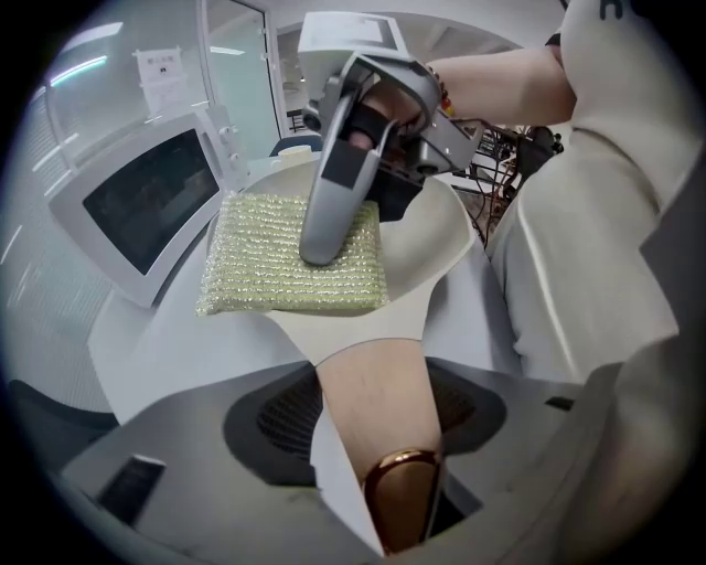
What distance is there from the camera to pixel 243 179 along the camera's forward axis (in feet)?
1.231

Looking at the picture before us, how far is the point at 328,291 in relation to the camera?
12.3cm

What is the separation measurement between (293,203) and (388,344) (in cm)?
12.6

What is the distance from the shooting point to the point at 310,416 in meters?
0.068

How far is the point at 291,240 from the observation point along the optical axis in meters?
0.119

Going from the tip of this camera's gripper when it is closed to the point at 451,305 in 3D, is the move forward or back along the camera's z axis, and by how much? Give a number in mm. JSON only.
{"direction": "forward", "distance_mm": 90}

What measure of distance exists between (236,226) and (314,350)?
0.113 m

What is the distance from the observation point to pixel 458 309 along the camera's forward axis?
0.644 feet

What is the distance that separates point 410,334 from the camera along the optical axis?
84mm

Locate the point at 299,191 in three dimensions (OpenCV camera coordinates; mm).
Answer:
(-118, -158, 273)

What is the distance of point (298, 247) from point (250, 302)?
52mm

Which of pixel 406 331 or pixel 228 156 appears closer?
pixel 406 331

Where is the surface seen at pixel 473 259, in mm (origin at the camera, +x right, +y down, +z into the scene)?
(181, -29, 245)

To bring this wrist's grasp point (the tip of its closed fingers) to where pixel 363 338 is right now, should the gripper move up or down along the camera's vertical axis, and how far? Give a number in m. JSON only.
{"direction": "up", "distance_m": 0.021}

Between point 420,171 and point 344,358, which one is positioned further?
point 420,171

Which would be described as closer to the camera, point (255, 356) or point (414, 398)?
point (414, 398)

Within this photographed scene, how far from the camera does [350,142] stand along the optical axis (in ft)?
0.320

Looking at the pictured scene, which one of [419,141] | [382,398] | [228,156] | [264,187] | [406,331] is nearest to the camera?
[382,398]

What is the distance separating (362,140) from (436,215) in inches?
6.17

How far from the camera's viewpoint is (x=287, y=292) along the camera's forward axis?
4.59 inches

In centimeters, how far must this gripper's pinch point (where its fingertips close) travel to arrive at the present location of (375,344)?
3.6

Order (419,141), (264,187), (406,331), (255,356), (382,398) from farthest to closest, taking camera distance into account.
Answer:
(264,187) > (255,356) > (419,141) > (406,331) > (382,398)

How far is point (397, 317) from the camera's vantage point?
0.304 ft

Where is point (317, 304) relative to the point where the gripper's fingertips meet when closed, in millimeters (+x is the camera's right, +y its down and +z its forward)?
(-43, -33, 11)

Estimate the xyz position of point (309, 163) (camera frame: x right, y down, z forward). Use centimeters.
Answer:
(-9.9, -20.7, 26.1)

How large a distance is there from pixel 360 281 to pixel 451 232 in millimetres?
131

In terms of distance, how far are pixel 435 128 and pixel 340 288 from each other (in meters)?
0.156
